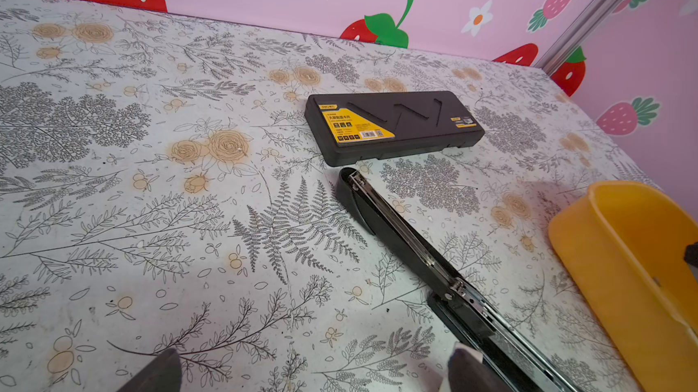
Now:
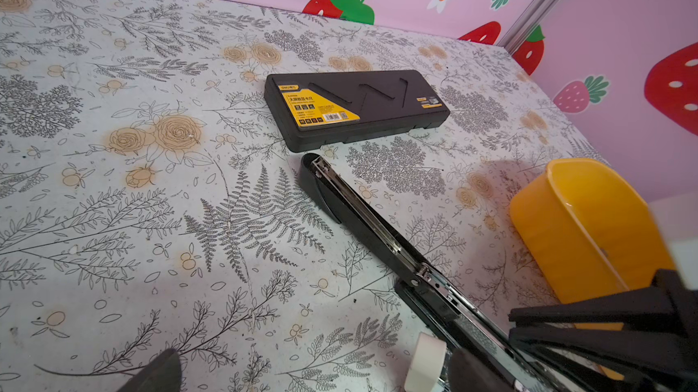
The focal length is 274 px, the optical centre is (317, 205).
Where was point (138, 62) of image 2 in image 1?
[197, 83]
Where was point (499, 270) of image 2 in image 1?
[536, 292]
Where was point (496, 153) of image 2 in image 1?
[533, 174]
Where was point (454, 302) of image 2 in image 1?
[489, 319]
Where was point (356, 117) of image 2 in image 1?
[391, 135]
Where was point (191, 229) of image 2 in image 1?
[238, 232]
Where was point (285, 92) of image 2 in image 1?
[325, 111]
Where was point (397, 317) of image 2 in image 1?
[430, 330]
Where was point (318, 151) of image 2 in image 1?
[354, 166]
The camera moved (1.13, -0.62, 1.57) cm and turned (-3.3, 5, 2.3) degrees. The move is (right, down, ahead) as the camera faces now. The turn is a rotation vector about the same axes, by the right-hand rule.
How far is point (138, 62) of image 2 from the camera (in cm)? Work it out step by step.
Same point in image 1: (197, 83)
Lens distortion: small, but non-square pixels can throw off triangulation
Depth ≈ 28.9 cm
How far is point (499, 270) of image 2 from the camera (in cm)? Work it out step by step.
Same point in image 1: (536, 292)
Lens distortion: small
With the camera's turn undone = (536, 292) rotated by (3.3, -5, -2.3) degrees = (499, 262)
Shift in y = 262 − 270 = -8 px, too small to triangulate
Depth ≈ 30.1 cm
